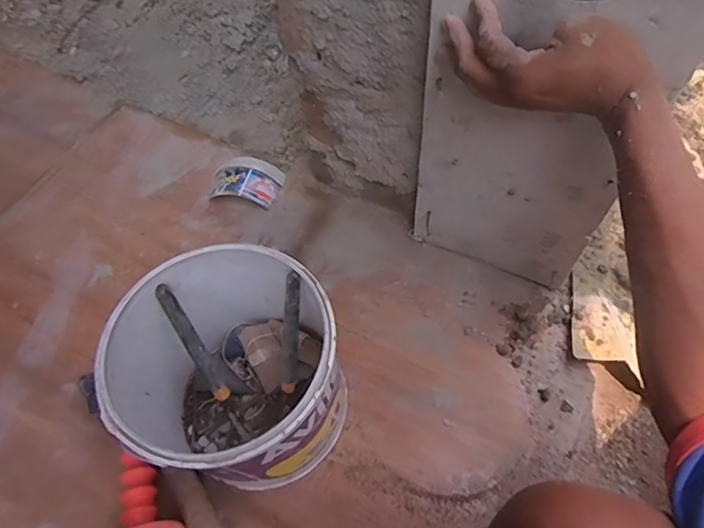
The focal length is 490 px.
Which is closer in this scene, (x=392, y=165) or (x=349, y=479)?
(x=349, y=479)

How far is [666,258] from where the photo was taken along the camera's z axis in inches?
11.91

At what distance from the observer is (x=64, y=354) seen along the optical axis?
59.9cm

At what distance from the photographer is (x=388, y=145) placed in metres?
0.561

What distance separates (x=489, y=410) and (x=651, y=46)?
0.386 m

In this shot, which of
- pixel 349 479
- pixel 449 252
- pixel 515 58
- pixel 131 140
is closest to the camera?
pixel 515 58

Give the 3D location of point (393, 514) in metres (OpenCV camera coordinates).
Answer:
(0.043, 0.252, 0.495)

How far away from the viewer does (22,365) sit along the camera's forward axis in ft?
1.940

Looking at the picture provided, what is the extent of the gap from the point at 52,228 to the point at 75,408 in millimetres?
258

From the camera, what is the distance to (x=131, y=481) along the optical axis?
1.633 ft

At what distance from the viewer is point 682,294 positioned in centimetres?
29.6

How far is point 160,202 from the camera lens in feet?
2.314

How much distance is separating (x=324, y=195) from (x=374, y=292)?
0.535ft

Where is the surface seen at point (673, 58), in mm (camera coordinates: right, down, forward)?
(227, -145, 330)

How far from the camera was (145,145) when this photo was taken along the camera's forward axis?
2.485 feet

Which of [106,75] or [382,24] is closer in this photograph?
[382,24]

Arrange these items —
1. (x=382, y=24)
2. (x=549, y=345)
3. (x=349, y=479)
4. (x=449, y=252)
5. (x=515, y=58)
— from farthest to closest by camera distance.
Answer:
(x=449, y=252) → (x=549, y=345) → (x=349, y=479) → (x=382, y=24) → (x=515, y=58)

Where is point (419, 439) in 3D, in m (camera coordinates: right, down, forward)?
(0.074, 0.189, 0.526)

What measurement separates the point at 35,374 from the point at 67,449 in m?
0.103

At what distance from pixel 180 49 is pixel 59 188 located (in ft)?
0.969

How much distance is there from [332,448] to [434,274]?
23.8cm

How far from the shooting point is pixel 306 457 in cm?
47.8

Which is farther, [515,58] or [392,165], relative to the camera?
[392,165]
